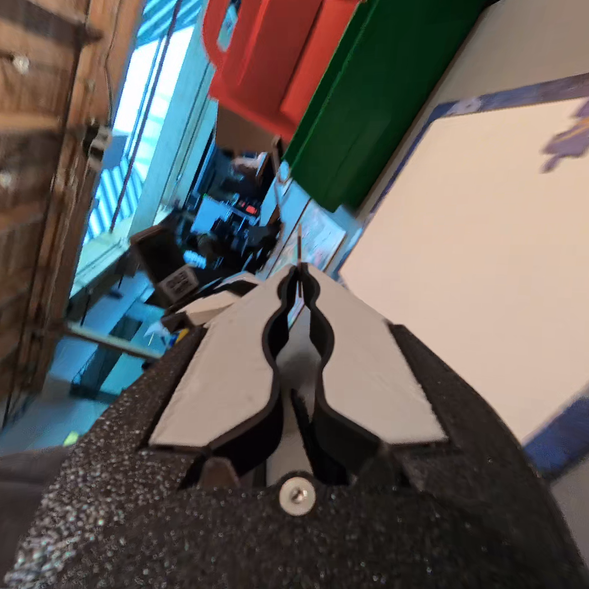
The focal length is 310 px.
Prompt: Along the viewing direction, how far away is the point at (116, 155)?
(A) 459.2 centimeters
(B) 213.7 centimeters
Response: (A)

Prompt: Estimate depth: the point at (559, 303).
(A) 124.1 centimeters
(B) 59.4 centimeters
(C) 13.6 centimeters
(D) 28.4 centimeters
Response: (C)

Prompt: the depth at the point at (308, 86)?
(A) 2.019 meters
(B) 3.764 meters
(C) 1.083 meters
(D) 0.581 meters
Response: (D)

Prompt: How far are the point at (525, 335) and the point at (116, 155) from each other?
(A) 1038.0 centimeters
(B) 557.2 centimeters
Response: (B)

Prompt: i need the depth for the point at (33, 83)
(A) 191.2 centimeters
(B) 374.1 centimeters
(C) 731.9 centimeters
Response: (B)

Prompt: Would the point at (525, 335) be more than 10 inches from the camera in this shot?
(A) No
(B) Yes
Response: (A)

